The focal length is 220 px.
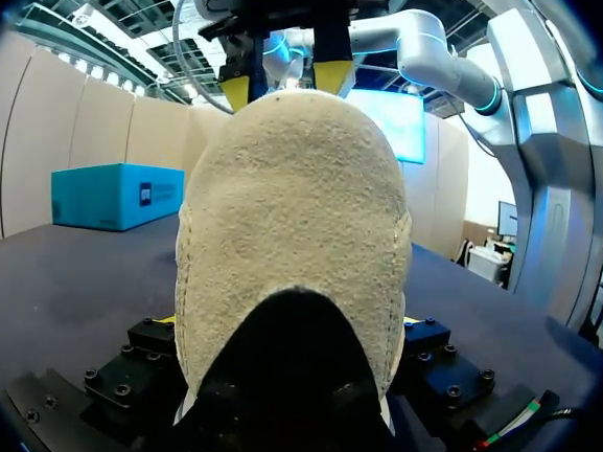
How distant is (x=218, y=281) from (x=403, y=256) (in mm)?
57

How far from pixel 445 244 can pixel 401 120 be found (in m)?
1.721

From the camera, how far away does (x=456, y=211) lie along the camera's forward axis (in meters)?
2.406

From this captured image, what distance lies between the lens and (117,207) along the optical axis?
0.329 meters

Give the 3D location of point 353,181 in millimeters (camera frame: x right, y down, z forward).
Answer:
(16, -13, 64)

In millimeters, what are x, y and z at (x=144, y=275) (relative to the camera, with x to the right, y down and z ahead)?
(-173, 56, 196)

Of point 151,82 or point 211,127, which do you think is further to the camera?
point 151,82

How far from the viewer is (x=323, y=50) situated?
0.308 ft

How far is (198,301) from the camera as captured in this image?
5.7 cm

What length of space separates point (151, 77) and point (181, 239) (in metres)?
6.481

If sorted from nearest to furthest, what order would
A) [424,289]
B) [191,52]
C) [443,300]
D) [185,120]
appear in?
[443,300]
[424,289]
[185,120]
[191,52]

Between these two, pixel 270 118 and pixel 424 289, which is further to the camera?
pixel 424 289

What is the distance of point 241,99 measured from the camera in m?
0.107

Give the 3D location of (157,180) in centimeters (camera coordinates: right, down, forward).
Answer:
(-37.6, -11.9, 48.2)

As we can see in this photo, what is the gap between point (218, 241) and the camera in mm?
60

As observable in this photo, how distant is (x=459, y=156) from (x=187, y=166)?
11.514 ft

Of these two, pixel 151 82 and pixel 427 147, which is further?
pixel 151 82

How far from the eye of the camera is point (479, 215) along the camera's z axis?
2268 millimetres

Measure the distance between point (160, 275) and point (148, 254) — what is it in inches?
3.13

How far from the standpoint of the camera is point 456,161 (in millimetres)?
2261

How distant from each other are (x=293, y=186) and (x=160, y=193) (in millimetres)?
588

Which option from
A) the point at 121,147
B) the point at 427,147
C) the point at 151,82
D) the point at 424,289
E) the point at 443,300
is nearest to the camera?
the point at 443,300

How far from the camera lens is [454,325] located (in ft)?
0.490
